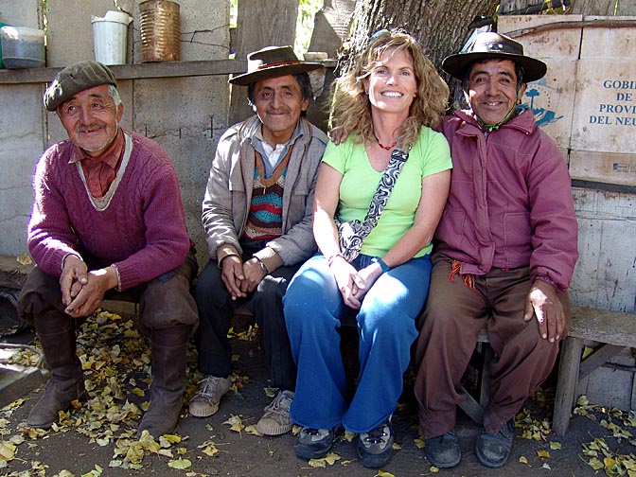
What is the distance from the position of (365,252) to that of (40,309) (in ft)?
5.59

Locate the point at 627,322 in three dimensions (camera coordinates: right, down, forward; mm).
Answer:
(1644, 444, 3324)

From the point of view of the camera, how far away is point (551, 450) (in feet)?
10.4

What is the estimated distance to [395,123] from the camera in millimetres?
3379

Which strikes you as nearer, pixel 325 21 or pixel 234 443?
pixel 234 443

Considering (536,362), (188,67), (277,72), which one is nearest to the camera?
(536,362)

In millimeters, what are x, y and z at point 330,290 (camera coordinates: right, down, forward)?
(63, 255, 3092)

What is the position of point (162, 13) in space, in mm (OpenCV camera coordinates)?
(-1055, -1523, 4246)

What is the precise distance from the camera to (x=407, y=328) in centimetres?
290

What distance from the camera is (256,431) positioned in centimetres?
328

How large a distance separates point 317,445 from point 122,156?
1.80m

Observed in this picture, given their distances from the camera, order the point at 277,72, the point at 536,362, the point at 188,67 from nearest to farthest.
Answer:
the point at 536,362, the point at 277,72, the point at 188,67

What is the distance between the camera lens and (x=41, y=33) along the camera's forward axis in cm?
465

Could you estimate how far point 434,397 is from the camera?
9.93 feet

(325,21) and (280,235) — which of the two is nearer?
(280,235)

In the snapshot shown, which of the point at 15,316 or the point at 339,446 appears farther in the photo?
the point at 15,316

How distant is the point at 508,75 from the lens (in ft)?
10.7

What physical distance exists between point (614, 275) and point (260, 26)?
281cm

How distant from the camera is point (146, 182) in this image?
3.27 meters

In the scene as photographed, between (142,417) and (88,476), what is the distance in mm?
461

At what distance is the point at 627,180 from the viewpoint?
3.55 m

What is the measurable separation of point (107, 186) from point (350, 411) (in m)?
1.71

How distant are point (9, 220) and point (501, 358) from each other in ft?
13.0
